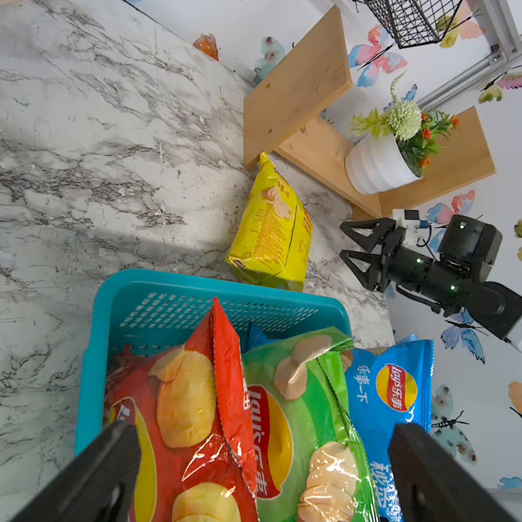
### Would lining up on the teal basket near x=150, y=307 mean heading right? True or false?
False.

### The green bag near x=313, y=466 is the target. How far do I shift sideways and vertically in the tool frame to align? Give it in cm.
To line the gripper up with the green bag near x=313, y=466 in its own frame, it should move 3.6 centimetres to the right and 15.1 centimetres down.

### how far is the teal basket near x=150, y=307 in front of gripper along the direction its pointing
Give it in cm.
Around 20.1 centimetres forward.

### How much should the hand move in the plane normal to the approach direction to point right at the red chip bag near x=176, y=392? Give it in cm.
Shift 4.9 centimetres to the left and 6.2 centimetres down.

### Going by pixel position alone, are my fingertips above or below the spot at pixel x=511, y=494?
In the 2D image, the fingertips are above the spot at pixel x=511, y=494.

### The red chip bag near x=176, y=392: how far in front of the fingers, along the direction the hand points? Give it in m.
0.069 metres from the fingertips.

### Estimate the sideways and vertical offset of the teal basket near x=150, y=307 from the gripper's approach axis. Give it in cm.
Aligning the claw with the teal basket near x=150, y=307 in the gripper frame takes 11.1 centimetres to the left and 10.3 centimetres down.

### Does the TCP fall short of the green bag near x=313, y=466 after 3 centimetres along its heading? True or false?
True.

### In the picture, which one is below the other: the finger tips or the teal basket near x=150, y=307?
In the picture, the finger tips are below the teal basket near x=150, y=307.

